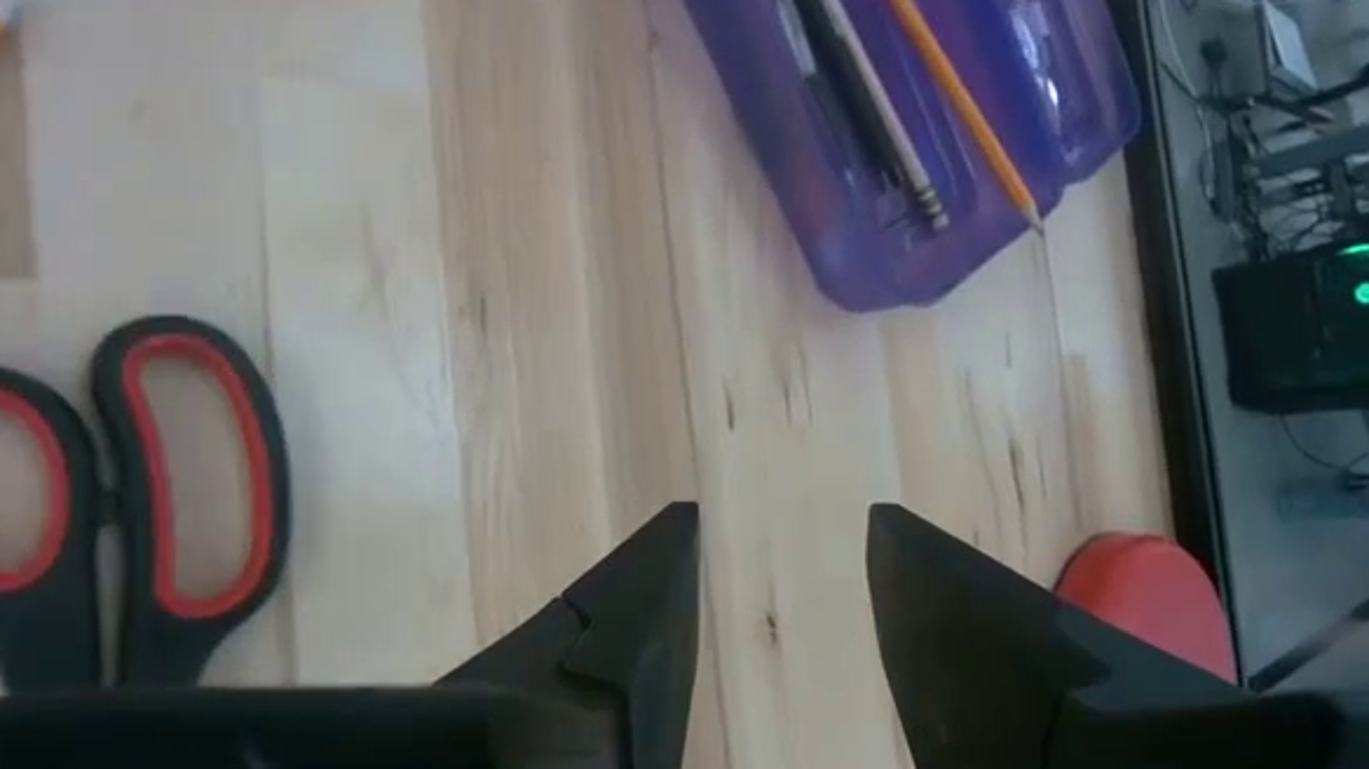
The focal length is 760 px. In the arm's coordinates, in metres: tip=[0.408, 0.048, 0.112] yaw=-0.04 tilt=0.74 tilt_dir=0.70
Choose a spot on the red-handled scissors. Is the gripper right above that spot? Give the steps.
Red-handled scissors: at (104, 502)
Going straight down, the gripper lands at: (500, 505)
Offset right in the image ≈ -0.089 m
Offset up in the image ≈ 0.002 m
Image right, in the arm's axes = (cos(yaw), sin(yaw)) = (cos(-0.04), sin(-0.04)) = (0.999, -0.040)
Image up, in the arm's axes = (-sin(yaw), cos(yaw)) = (0.040, 0.999)
Move = offset right × image right + offset up × image up = -0.089 × (0.999, -0.040) + 0.002 × (0.040, 0.999) = (-0.089, 0.006) m
New position = tip + move = (0.408, 0.048) + (-0.089, 0.006) = (0.319, 0.054) m
Distance to move = √((-0.089)² + 0.006²) = 0.089 m
Lined up (within 0.02 m)? 0.089 ≥ 0.02, so no
